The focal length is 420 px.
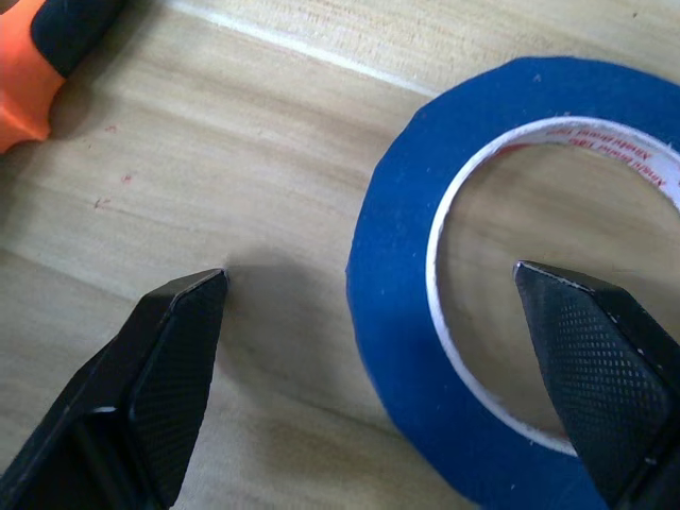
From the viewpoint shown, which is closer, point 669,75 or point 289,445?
point 289,445

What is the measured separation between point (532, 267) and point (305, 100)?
2.82 inches

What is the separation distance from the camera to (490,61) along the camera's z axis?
0.12m

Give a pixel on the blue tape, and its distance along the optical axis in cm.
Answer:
(393, 320), 9.6 cm

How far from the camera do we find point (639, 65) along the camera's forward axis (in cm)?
11.7

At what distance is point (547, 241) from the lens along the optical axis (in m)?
0.11

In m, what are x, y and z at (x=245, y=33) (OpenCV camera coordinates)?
(-0.025, -0.062, 0.117)

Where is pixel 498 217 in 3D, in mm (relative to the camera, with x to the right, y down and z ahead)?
(43, -10, 108)

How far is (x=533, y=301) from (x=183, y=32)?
0.374 feet

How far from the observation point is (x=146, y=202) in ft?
0.35

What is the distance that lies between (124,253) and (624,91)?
5.34 inches

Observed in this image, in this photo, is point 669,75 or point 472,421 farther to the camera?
point 669,75

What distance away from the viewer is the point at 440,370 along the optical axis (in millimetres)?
93

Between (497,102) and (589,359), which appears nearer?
(589,359)

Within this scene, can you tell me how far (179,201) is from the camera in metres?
0.11

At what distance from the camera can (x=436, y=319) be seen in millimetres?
96

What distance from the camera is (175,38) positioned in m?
0.12

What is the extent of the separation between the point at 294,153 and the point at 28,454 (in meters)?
0.08
